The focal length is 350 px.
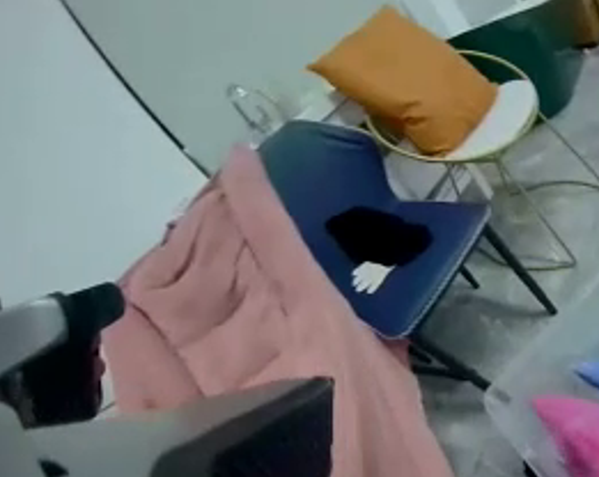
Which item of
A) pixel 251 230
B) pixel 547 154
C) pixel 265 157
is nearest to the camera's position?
pixel 251 230

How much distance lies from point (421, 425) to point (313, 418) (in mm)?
629

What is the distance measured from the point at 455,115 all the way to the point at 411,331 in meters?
0.647

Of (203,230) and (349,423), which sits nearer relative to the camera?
(349,423)

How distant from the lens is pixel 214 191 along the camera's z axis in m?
0.842

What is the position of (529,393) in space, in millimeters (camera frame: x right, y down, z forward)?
(401, 313, 531)

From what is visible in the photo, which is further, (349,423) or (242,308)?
(242,308)

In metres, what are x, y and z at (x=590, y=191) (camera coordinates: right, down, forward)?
(1.004, -0.169, 0.921)

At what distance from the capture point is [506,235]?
115.4cm

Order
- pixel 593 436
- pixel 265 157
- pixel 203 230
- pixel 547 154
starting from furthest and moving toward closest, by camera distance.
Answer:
pixel 547 154
pixel 265 157
pixel 203 230
pixel 593 436

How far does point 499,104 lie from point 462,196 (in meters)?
0.584

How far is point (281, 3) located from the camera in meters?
1.606

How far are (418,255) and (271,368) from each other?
0.423m

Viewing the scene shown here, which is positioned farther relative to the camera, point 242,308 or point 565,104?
point 565,104

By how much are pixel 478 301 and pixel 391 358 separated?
542 millimetres

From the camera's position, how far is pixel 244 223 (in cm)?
74.4

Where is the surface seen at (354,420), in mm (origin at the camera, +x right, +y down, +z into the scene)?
(53, 228, 421)

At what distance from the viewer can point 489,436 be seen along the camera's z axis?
747 millimetres

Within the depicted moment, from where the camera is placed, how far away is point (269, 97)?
58.10 inches

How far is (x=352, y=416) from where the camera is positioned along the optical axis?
42.4cm

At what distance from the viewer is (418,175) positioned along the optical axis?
4.078 feet

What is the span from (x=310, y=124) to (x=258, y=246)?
458 millimetres

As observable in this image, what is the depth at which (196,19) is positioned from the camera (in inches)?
58.88
